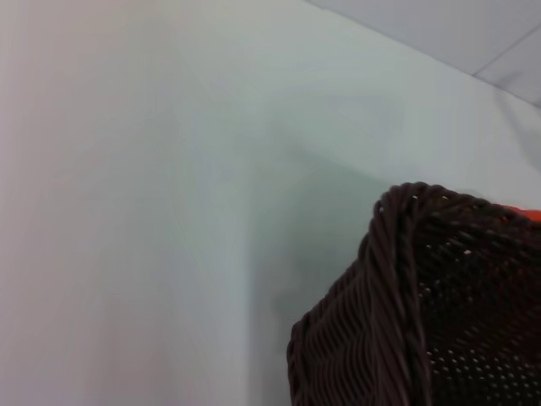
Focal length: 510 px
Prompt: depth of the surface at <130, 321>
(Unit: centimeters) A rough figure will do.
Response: ~26 centimeters

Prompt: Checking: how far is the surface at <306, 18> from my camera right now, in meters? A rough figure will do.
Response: ~0.44 meters

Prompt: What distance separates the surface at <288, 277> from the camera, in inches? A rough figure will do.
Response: ~13 inches

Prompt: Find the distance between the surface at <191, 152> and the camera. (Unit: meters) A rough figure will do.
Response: ~0.32 meters

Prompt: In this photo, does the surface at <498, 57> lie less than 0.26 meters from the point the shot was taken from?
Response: no

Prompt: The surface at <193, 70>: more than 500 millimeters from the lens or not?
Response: no

